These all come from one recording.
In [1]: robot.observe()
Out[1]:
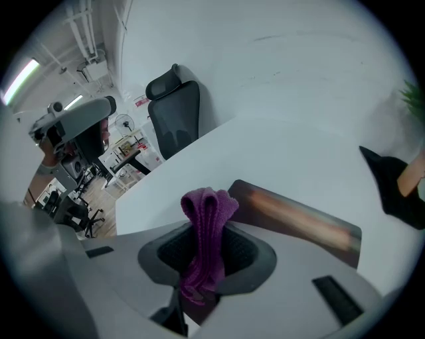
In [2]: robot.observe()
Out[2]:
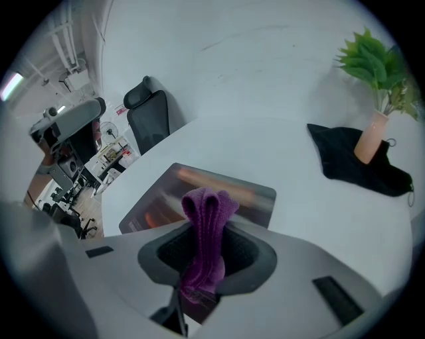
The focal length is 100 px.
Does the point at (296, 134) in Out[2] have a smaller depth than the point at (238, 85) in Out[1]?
yes
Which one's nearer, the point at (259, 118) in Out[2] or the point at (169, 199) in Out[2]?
the point at (169, 199) in Out[2]
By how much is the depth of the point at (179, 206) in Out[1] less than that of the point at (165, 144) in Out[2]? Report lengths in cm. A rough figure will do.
21 cm
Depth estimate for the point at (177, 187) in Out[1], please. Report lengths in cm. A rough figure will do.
21 cm
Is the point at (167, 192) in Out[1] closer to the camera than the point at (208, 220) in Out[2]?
no
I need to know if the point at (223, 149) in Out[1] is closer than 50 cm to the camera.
yes
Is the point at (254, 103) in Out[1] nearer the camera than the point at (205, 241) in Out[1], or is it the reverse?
the point at (205, 241) in Out[1]
